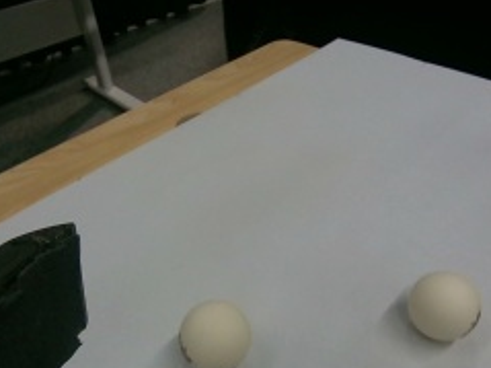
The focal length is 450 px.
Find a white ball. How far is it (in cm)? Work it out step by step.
Pixel: (214, 329)
Endpoints: (179, 338), (249, 338)
Size in the image = 249 - 179 = 70 px
Real size ≈ 3.7 cm
Depth = focal length · real size / size in the image = 450 · 3.7 / 70 = 23.8 cm
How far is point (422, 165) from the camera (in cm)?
38.9
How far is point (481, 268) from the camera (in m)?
0.302
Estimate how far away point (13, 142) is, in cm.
156.4
